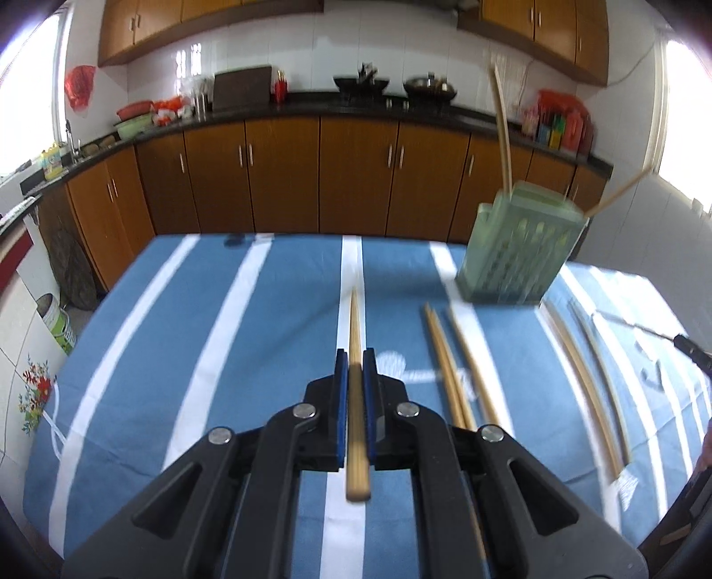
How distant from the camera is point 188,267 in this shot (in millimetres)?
337

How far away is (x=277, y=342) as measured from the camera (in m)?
0.258

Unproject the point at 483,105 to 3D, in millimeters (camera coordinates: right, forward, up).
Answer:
(923, 1470, 1326)

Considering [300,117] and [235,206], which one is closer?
[300,117]

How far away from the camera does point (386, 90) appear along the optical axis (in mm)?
1448

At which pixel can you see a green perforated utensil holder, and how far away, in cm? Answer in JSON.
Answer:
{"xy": [520, 249], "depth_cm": 26.3}

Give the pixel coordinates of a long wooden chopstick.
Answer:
(355, 338)

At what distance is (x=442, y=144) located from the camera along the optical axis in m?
1.204

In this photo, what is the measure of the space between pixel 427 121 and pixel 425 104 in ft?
0.904

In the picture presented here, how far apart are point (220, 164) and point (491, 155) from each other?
4.806 ft

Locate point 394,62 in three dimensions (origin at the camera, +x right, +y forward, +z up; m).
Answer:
(0.259, 1.311, 1.494)

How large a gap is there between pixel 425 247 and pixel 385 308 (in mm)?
152

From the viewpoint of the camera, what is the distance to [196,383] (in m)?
0.211

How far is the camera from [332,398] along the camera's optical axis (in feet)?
0.265

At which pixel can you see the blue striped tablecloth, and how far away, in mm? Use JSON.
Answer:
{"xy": [222, 356], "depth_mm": 238}

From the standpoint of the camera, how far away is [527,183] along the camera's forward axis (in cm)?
129.9

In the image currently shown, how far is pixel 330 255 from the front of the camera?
1.232 feet

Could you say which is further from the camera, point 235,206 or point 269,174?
point 235,206

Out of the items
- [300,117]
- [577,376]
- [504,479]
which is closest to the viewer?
[504,479]

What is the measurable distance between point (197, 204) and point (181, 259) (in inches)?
51.98
